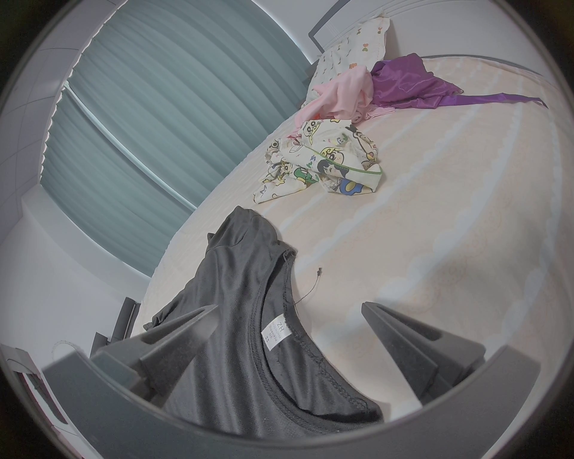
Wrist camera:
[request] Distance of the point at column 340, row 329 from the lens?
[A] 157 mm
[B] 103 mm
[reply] B
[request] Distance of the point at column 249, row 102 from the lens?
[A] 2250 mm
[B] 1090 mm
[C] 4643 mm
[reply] B
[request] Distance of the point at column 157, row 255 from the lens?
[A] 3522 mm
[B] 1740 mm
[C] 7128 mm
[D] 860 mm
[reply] B
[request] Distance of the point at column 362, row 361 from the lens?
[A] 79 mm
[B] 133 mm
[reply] A
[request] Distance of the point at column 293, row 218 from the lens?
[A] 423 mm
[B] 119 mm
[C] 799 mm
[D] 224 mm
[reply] D
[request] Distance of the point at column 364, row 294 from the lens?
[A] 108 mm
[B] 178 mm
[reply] A
